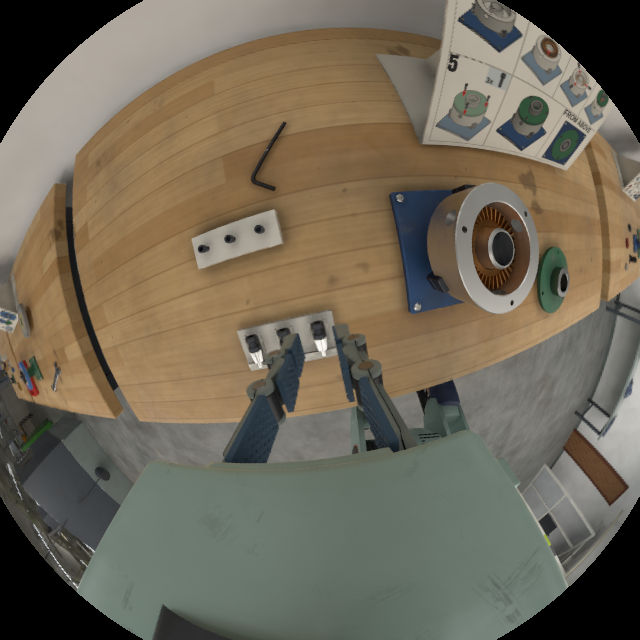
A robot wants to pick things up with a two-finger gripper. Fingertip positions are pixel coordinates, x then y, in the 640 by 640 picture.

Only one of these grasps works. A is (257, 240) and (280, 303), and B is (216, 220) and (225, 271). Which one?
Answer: B

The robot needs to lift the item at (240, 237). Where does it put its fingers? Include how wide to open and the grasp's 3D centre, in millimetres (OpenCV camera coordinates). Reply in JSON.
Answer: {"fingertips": [[231, 216], [243, 264]], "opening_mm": 63, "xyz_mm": [-100, -96, 240]}

